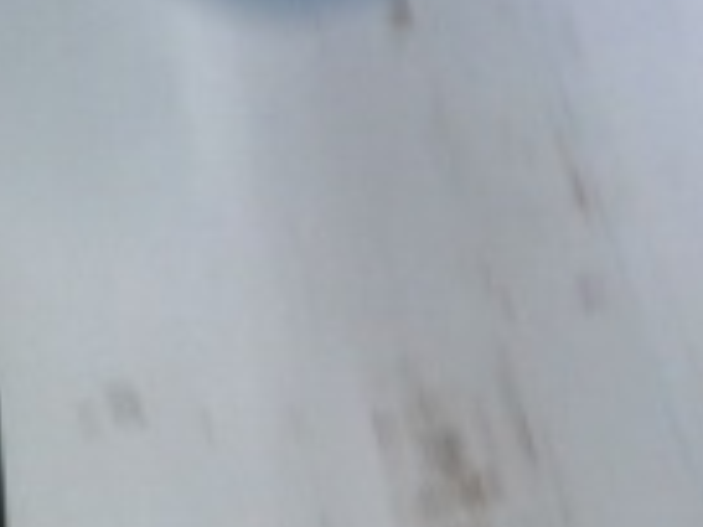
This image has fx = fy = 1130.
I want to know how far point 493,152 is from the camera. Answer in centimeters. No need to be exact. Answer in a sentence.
It's roughly 32 cm from the lens.
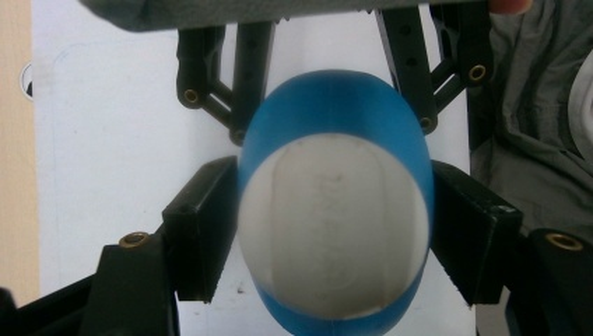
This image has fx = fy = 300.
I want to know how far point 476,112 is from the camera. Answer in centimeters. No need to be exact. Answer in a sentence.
It's roughly 45 cm from the lens.
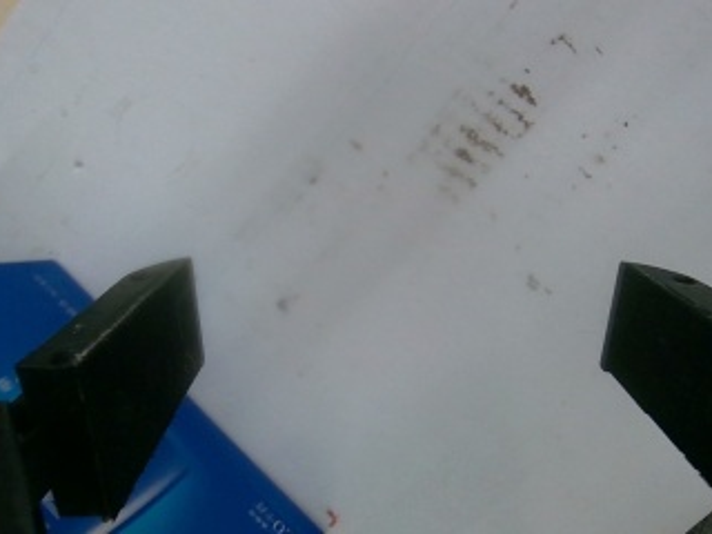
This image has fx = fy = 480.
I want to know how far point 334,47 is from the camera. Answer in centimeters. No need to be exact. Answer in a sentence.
It's roughly 27 cm from the lens.
